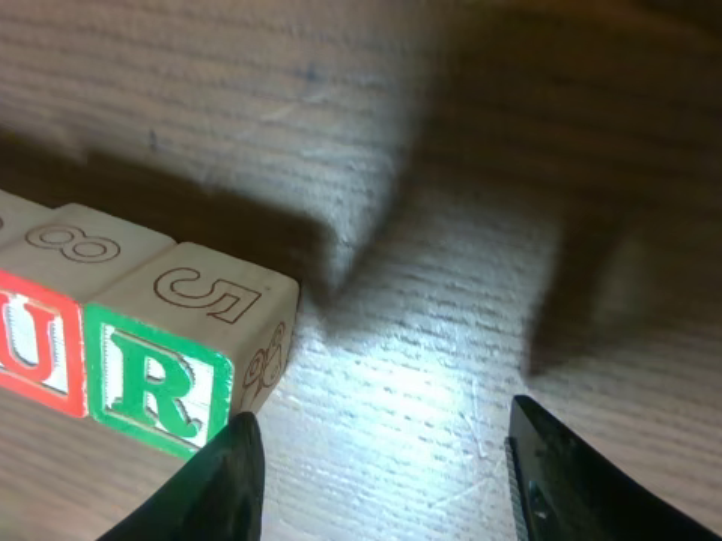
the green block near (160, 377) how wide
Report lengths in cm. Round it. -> 3 cm
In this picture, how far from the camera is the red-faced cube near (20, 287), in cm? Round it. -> 8 cm
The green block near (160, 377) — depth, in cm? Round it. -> 8 cm
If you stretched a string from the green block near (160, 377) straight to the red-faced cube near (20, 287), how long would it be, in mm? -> 29 mm
